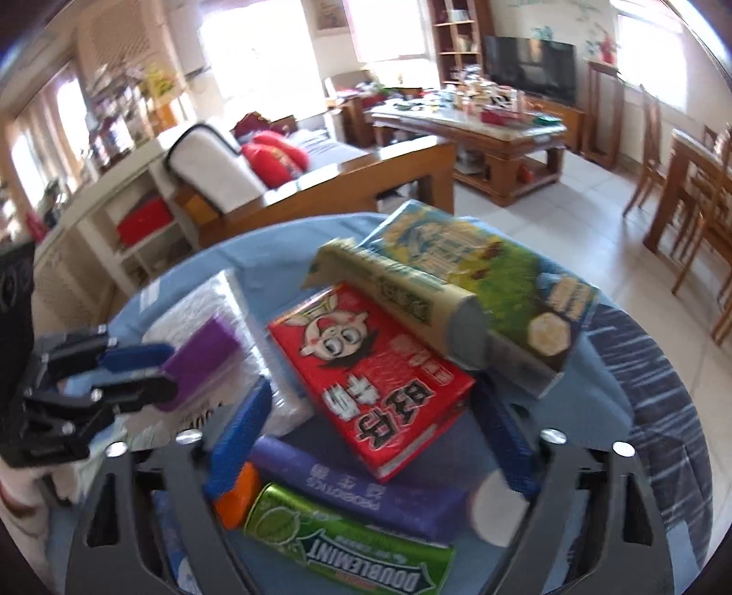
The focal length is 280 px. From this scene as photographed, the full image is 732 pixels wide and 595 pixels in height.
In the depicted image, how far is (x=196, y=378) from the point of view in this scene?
13.8 cm

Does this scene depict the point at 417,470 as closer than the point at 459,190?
Yes

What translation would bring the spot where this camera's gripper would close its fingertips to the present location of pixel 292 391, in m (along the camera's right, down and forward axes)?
(-0.040, 0.008, 0.010)

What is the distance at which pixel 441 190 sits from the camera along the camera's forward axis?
0.900m

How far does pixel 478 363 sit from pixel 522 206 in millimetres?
1747

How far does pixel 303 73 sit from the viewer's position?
2.335m

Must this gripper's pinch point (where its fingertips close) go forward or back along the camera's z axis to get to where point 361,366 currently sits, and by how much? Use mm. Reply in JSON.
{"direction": "back", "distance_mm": 28}

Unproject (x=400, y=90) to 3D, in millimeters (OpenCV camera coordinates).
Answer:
(351, -2337, 2417)

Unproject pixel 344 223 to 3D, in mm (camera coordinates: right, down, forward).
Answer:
(-20, -69, 229)

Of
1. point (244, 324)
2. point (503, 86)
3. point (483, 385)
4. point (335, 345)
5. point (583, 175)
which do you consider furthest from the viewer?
point (583, 175)

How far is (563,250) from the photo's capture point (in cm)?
117.8

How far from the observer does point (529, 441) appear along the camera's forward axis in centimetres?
6.2

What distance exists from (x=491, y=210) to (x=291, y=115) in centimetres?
209.5

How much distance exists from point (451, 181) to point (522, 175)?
38.02 inches

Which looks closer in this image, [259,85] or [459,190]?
[459,190]

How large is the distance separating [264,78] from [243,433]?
3.452 metres

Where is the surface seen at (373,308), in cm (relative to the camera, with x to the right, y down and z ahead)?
(0.2, 0.1, 11.9)

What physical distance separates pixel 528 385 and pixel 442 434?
44 millimetres

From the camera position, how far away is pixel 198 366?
0.454 ft

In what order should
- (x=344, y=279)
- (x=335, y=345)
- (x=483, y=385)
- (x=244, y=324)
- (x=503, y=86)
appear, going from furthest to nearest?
1. (x=503, y=86)
2. (x=244, y=324)
3. (x=344, y=279)
4. (x=335, y=345)
5. (x=483, y=385)

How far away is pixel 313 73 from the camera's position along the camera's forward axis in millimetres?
2378

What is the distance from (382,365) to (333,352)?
2.1 centimetres

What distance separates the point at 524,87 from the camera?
214.3 centimetres

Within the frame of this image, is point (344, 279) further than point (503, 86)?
No

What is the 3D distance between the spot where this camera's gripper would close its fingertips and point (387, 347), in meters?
0.033

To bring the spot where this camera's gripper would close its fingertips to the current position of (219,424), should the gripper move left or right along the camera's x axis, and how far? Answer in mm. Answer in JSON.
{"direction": "left", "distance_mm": 46}

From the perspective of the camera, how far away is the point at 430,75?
2982 mm
